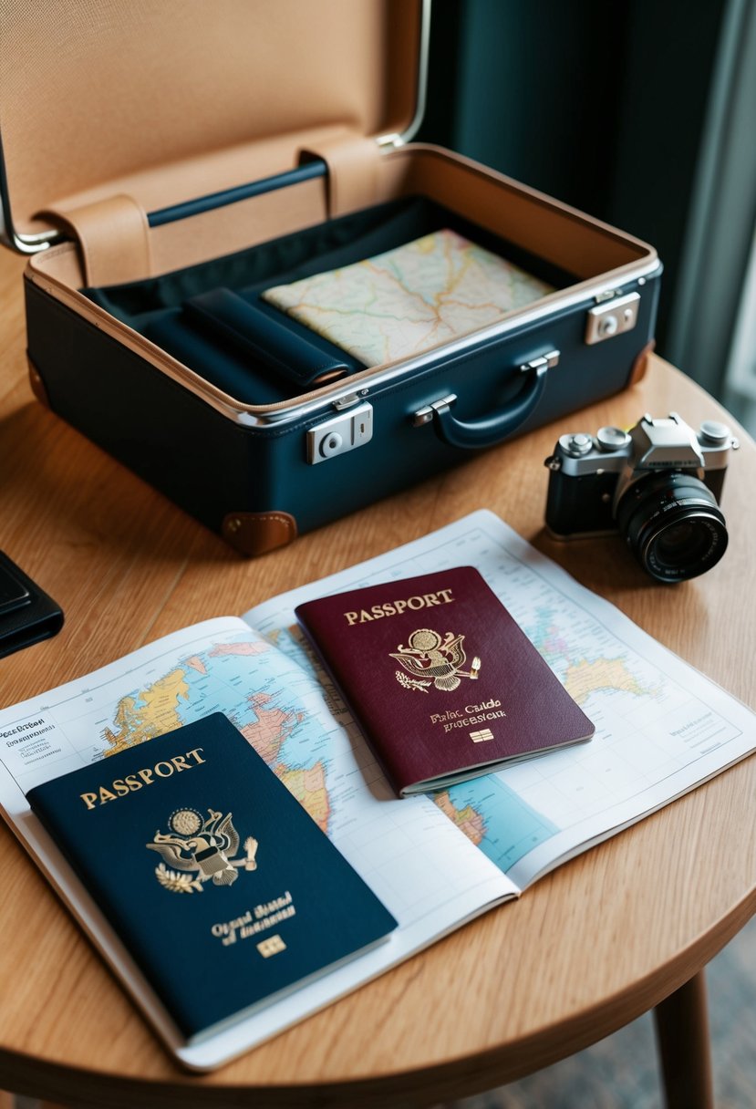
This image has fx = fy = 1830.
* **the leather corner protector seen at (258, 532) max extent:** 0.05m.
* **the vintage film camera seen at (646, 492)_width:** 0.12m.
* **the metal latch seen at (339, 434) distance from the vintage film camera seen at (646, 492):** 0.21m.
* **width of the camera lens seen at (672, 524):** 0.07m.
